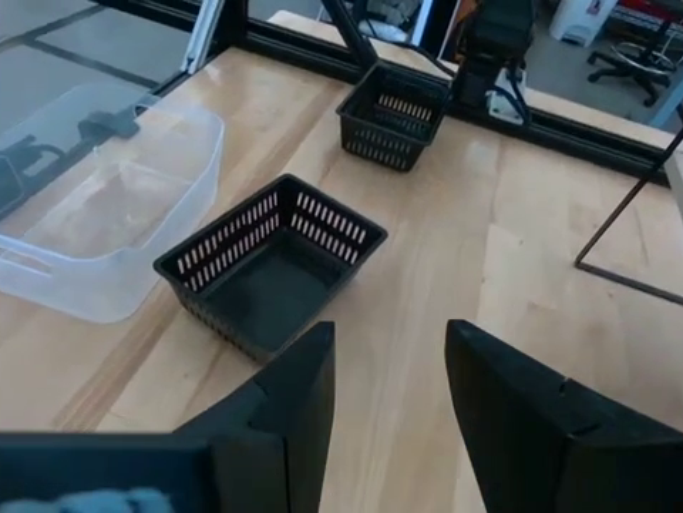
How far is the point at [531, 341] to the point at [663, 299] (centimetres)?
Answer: 18.4 centimetres
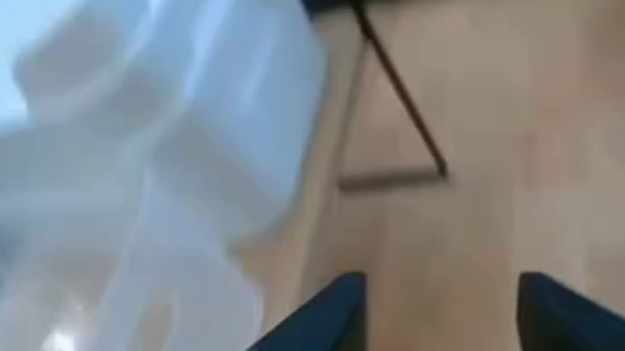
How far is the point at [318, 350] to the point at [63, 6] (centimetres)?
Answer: 15.0 centimetres
